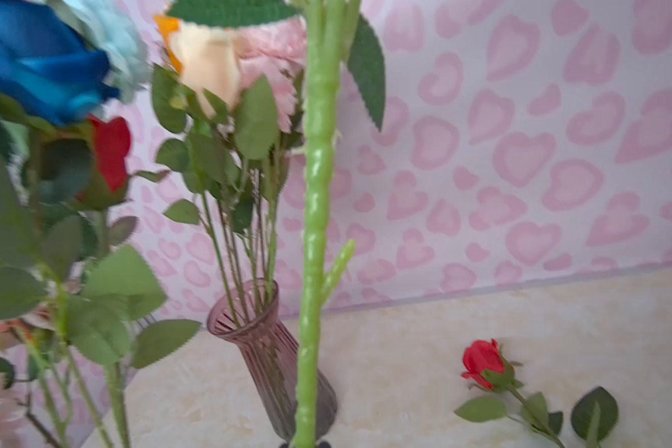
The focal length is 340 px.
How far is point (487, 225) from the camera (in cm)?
53.3
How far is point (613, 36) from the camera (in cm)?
37.9
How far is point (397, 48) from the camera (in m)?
0.447
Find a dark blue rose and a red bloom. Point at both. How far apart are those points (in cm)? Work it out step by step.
Dark blue rose: pixel (24, 54), depth ≈ 14.7 cm
Red bloom: pixel (483, 358), depth ≈ 41.8 cm
Gap in the image plane ≈ 39.6 cm
Depth gap = 41.8 − 14.7 = 27.1 cm
Distance = √(gap in the image plane² + depth gap²) = √(39.6² + 27.1²) = 48.0 cm
